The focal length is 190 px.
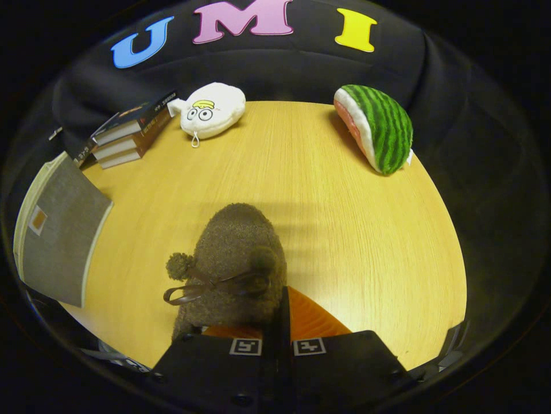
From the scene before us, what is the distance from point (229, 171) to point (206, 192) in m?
0.06

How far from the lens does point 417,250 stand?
0.23m

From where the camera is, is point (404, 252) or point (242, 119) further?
point (242, 119)

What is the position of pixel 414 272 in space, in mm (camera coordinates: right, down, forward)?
(212, 112, 212)

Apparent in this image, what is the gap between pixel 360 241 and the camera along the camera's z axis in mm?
249

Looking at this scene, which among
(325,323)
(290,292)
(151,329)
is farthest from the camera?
(151,329)

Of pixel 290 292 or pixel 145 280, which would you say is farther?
pixel 145 280

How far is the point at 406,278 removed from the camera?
0.684ft

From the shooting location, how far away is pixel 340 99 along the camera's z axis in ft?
1.16

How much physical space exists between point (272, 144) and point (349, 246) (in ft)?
0.92

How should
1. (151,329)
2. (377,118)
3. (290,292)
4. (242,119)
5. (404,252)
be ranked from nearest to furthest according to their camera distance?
1. (290,292)
2. (151,329)
3. (404,252)
4. (377,118)
5. (242,119)

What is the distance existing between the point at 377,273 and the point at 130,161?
0.60 m

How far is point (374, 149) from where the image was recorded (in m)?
0.30

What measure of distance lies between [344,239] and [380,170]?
0.19 meters

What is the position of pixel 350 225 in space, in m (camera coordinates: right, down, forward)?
(0.113, 0.030, 0.265)

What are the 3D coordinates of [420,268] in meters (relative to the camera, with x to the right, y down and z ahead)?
(0.229, 0.107, 0.215)

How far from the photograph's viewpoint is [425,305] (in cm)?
17.7

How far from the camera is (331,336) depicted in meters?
0.07

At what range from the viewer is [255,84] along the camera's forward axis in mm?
559

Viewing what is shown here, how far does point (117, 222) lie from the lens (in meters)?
0.26

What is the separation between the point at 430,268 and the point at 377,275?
11.2 centimetres

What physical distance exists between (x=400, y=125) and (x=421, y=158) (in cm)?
58.1

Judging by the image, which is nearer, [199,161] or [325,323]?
[325,323]
